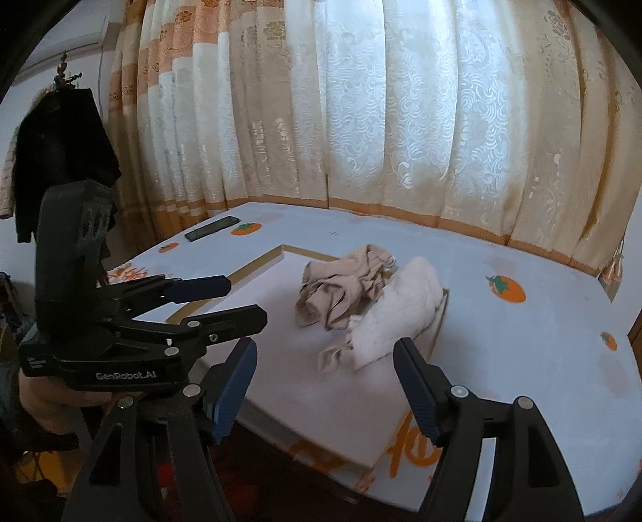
camera-to-pixel <469, 318> distance: 30 cm
pixel <417, 467> depth (from camera): 15 cm
pixel <485, 452> camera range: 15 cm
